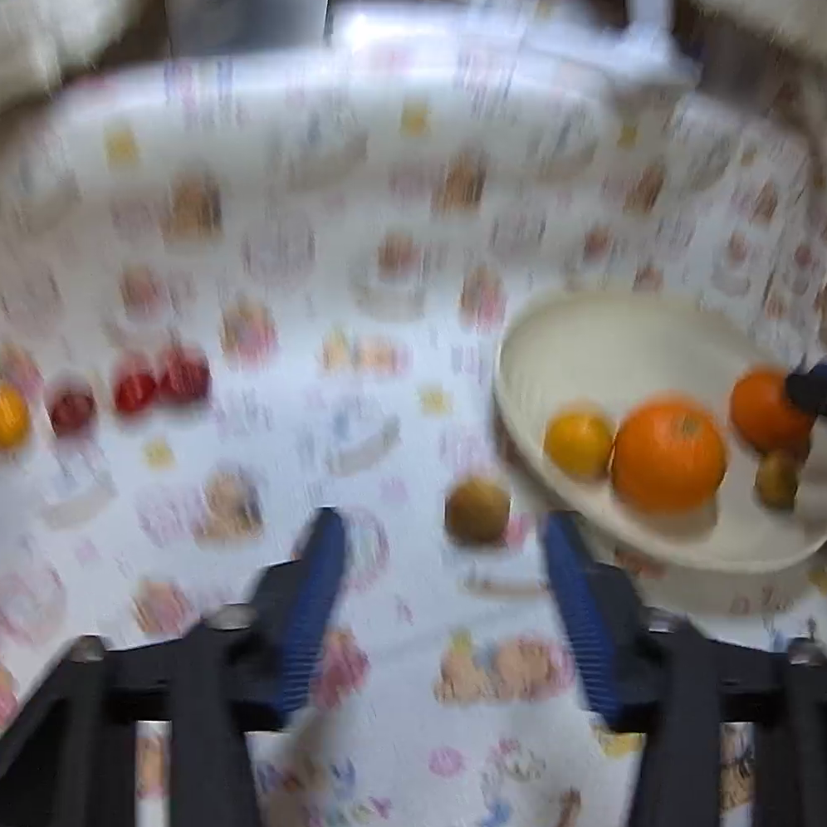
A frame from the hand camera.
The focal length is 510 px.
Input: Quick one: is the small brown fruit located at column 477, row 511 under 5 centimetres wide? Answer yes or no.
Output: Yes.
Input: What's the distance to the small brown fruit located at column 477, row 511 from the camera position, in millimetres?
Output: 182 millimetres.
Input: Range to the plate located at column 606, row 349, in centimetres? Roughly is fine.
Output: 29 centimetres.
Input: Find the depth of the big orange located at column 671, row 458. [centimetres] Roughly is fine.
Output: 18 centimetres.
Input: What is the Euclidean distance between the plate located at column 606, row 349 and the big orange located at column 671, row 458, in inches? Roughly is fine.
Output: 5 inches.
